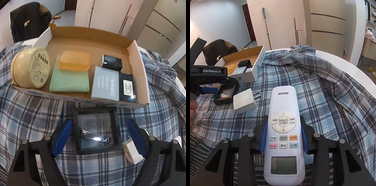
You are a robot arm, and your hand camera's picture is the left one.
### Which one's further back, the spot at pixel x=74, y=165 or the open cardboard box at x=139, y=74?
the open cardboard box at x=139, y=74

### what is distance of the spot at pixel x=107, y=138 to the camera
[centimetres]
12.7 centimetres

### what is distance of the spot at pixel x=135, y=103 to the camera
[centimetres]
12.2 centimetres

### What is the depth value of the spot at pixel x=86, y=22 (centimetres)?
110.9 centimetres

